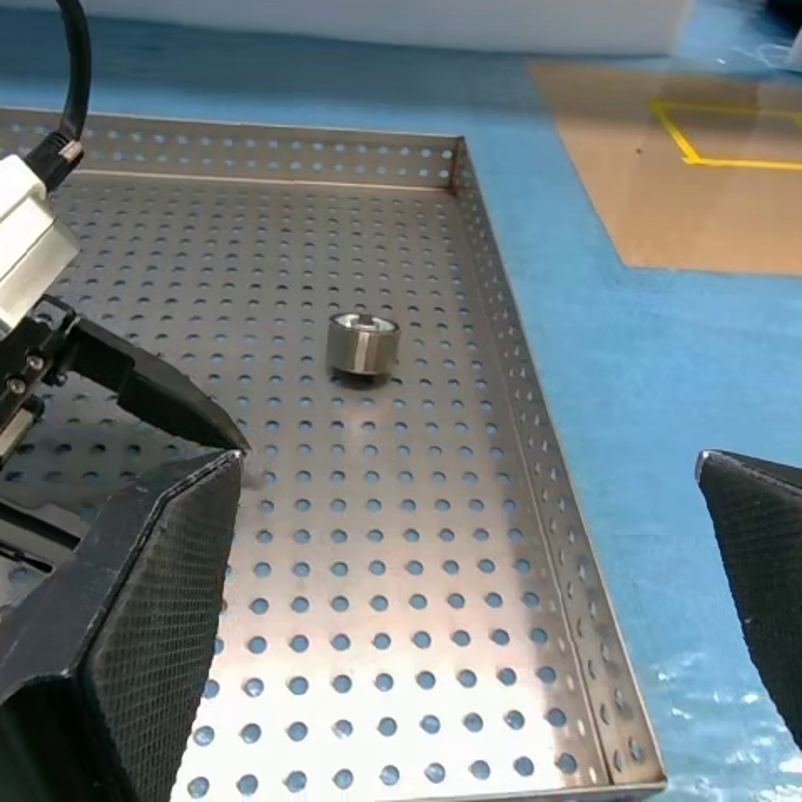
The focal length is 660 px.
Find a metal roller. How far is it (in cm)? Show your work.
Pixel: (361, 341)
Opposite edges: (328, 344), (396, 344)
Apparent size = 396 − 328 = 68 px
Actual size ≈ 3.4 cm
Depth = focal length × actual size / apparent size = 660 × 3.4 / 68 = 33.0 cm
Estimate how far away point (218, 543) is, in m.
0.091
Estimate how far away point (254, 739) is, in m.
0.215
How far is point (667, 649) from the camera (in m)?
0.249
